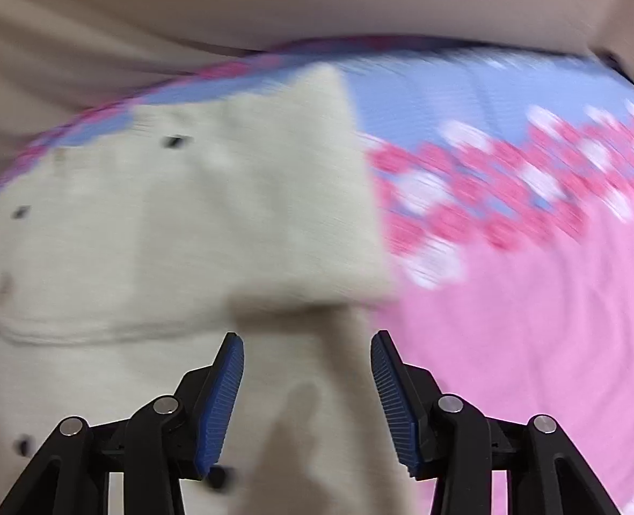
Taking the surface at (260, 360) as the reference, the surface at (50, 171) is farther away by 122mm.
Taking the surface at (215, 500) as the reference, the surface at (63, 204) is farther away by 132mm.
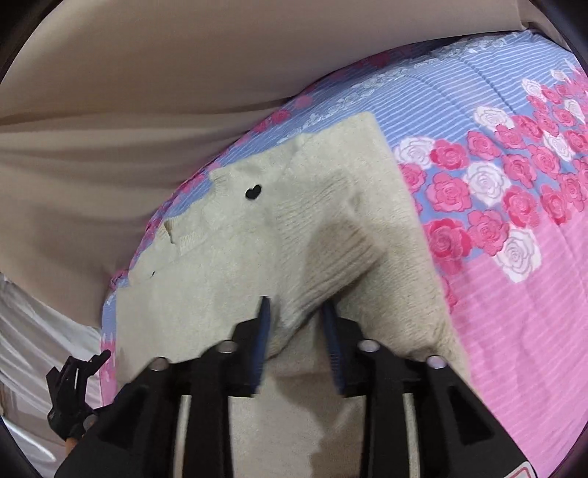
Taking the surface at (439, 253) as the reference, the surface at (124, 119) is farther away by 104mm.
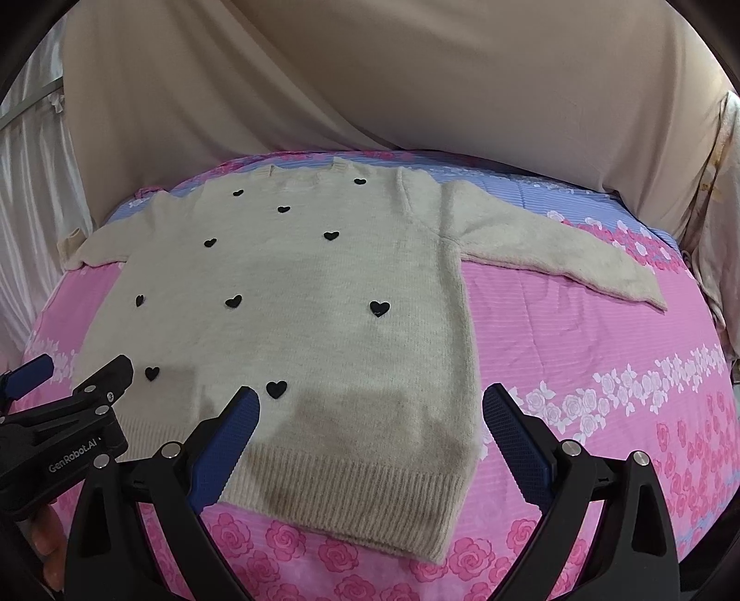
Taking the surface at (277, 390) as the reference, the surface at (599, 332) is farther away by 39mm.
